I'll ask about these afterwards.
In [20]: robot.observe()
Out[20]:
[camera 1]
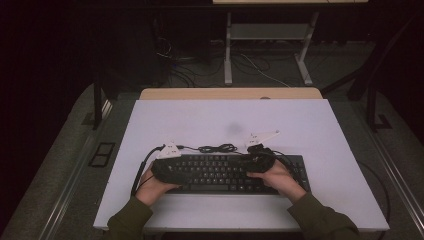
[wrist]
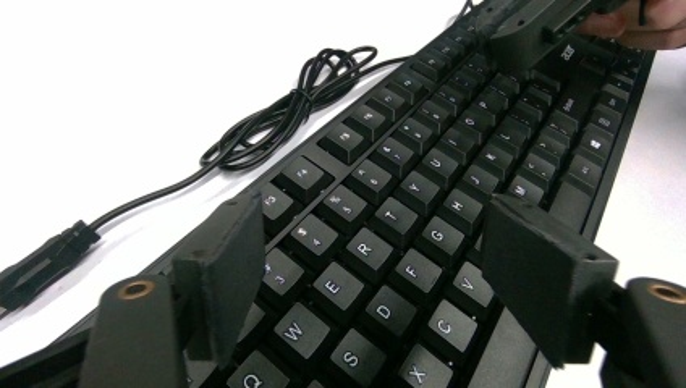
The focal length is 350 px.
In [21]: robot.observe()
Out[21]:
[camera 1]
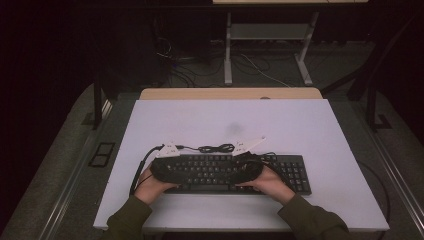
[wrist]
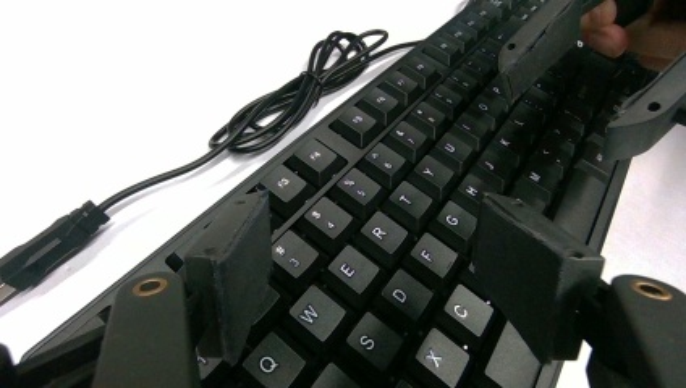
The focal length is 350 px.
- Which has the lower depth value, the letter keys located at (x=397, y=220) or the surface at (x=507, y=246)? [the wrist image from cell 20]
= surface at (x=507, y=246)
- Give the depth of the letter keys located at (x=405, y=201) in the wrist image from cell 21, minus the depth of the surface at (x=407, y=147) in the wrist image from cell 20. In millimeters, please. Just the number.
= -25
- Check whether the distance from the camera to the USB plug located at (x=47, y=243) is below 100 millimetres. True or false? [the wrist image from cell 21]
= false
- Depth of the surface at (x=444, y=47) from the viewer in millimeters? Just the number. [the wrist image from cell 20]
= 220
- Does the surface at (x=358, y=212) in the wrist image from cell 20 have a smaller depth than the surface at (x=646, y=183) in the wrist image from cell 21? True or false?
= true
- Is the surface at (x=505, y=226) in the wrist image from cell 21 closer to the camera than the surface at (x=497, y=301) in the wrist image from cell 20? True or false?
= true
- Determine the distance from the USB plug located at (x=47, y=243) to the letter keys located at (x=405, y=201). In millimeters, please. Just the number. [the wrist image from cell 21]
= 131
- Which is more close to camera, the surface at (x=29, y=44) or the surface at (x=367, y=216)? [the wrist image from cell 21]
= surface at (x=367, y=216)
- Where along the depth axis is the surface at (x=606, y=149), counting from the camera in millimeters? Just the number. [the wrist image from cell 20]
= 185
